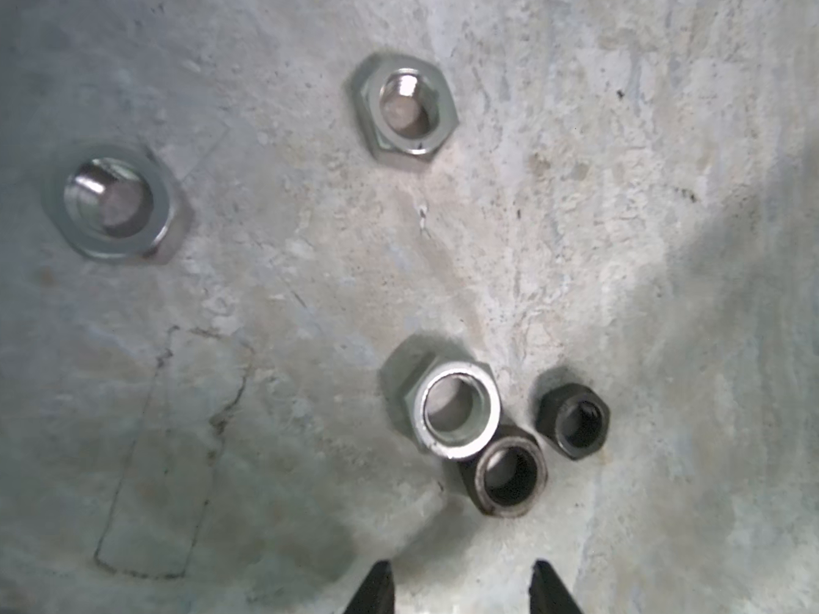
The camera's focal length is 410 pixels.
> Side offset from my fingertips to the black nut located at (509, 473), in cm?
1.4 centimetres right.
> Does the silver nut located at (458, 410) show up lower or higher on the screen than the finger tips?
Higher.
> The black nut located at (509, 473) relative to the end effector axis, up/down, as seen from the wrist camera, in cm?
0.5 centimetres up.
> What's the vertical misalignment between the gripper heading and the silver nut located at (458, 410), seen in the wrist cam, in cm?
2.1 centimetres up.
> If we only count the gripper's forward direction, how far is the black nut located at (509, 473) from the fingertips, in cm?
2.6 centimetres.
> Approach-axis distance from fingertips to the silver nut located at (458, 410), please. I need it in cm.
3.3 centimetres.
